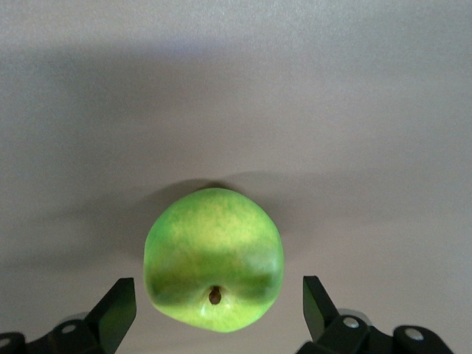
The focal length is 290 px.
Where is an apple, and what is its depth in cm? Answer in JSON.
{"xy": [214, 252], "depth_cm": 14.1}
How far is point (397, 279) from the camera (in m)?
0.250
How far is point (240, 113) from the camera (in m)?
0.172
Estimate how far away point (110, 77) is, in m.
0.156
